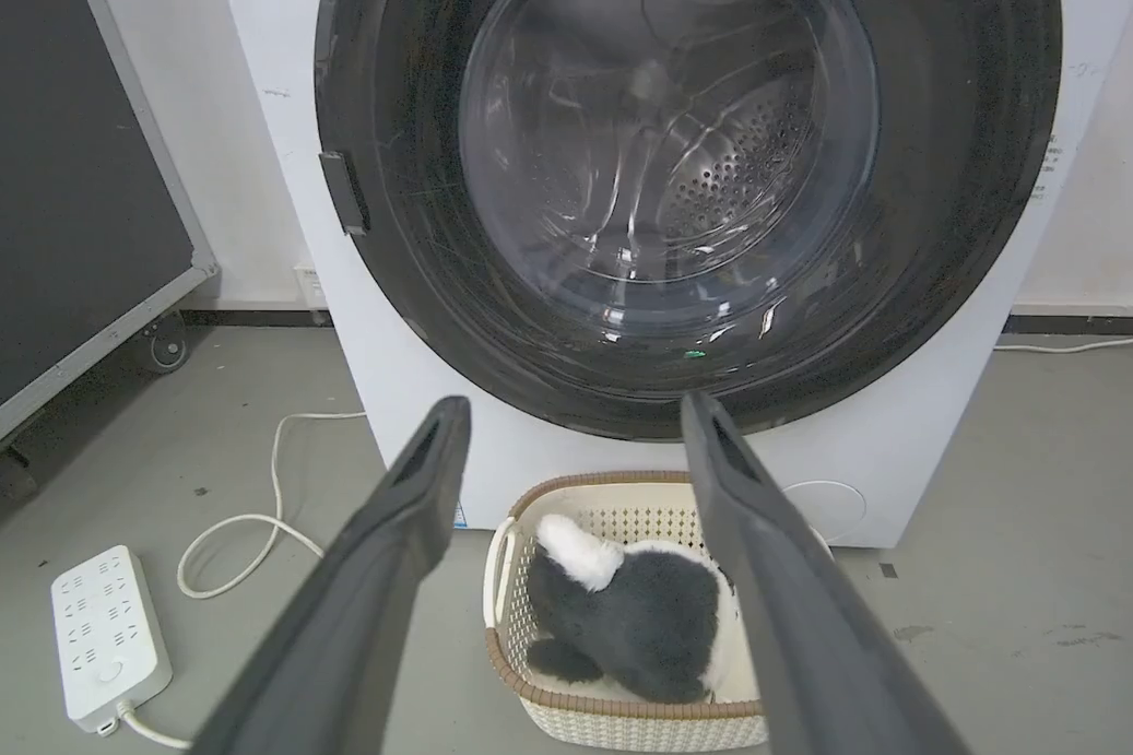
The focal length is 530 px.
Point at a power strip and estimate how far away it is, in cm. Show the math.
Pixel: (116, 670)
Edge pixels: (59, 655), (158, 627)
Span in pixels = √((158 − 59)² + (655 − 627)²) = 103 px
True span ≈ 10.9 cm
Depth = focal length × true span ÷ span in pixels = 530 × 10.9 ÷ 103 = 56.1 cm
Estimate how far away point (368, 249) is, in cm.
42.6
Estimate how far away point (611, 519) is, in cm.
59.1
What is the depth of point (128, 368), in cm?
109.6
